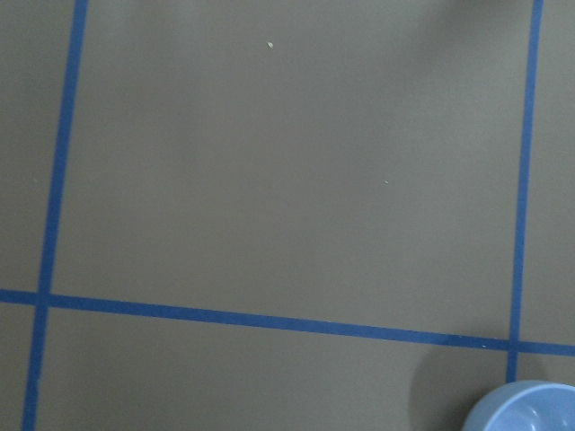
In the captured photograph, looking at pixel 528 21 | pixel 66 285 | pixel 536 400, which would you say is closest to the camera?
pixel 66 285

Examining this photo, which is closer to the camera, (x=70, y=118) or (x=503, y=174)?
(x=70, y=118)

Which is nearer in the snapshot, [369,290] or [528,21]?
[369,290]

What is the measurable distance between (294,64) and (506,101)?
197 mm

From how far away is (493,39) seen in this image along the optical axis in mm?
380

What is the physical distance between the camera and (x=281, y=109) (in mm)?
353

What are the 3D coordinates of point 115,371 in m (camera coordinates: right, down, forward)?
(-0.137, 0.123, 0.332)

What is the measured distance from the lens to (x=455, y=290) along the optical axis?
1.215 ft

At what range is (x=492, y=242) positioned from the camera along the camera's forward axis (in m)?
0.376

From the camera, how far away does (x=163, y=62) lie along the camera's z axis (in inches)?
13.44

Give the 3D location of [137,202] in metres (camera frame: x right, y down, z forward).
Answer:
(-0.121, -0.012, 0.337)

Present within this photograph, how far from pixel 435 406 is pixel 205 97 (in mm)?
332

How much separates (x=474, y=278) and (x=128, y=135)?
322mm

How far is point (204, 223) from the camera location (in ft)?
1.126

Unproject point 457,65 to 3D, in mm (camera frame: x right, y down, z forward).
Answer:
(153, -137, 375)

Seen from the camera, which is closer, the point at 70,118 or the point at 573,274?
the point at 70,118

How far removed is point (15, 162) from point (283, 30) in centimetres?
24.1

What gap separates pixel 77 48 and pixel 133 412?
295mm

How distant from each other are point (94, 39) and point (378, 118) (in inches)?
9.57

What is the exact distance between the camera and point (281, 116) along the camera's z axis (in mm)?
353

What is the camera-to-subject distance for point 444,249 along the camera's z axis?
0.370 meters

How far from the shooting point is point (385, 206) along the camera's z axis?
36.4 centimetres

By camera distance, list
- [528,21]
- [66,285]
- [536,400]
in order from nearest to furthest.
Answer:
[66,285] < [536,400] < [528,21]
